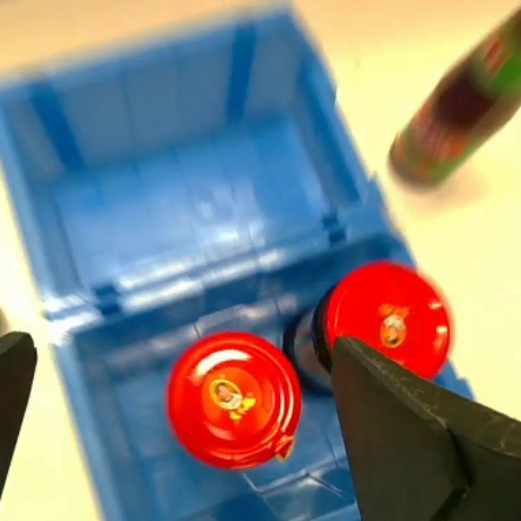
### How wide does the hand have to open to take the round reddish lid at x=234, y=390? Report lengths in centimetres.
6.5

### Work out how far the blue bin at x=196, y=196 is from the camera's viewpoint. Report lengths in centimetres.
43.3

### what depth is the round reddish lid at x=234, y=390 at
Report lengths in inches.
10.3

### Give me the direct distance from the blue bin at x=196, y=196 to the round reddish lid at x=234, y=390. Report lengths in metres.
0.212

